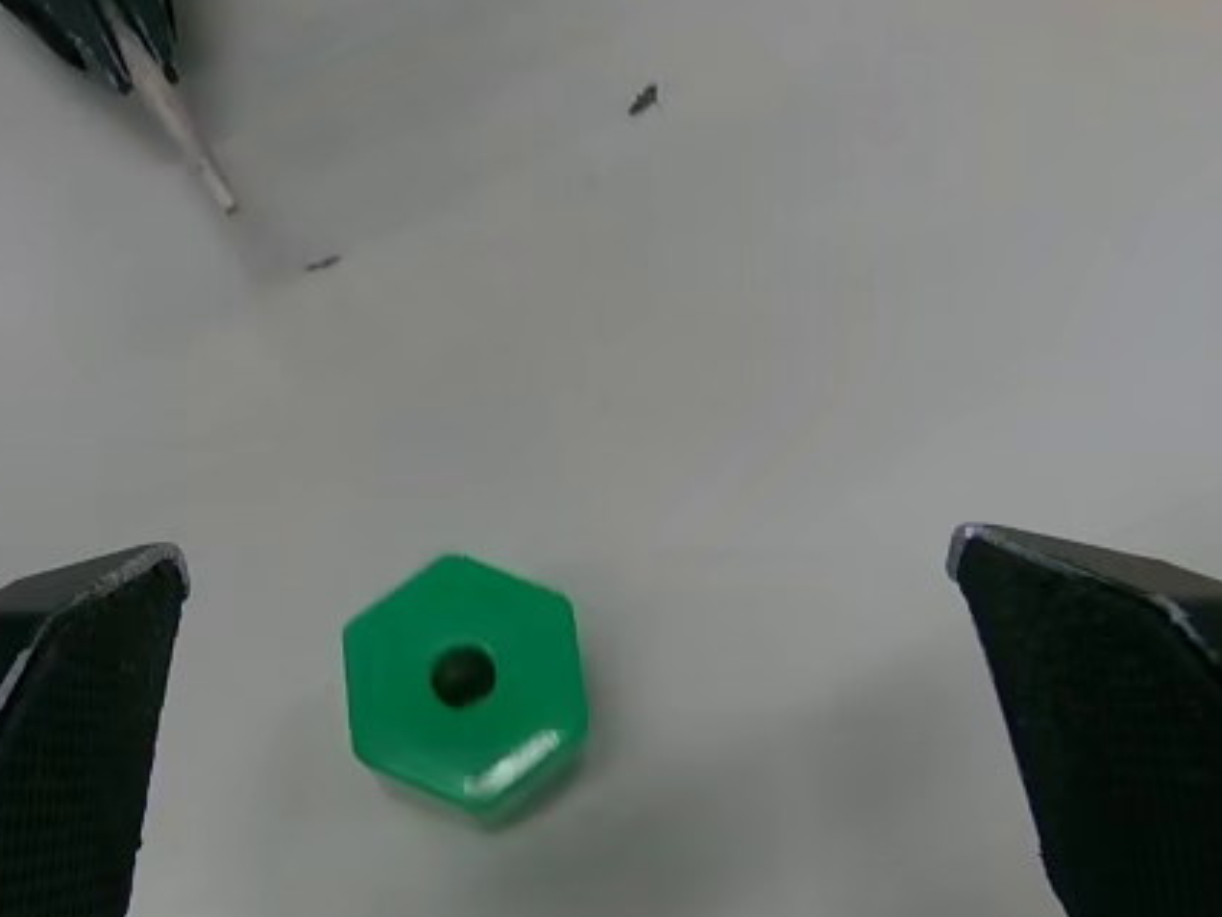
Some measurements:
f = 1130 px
Q: The green block less wide than 2 centimetres?
A: No.
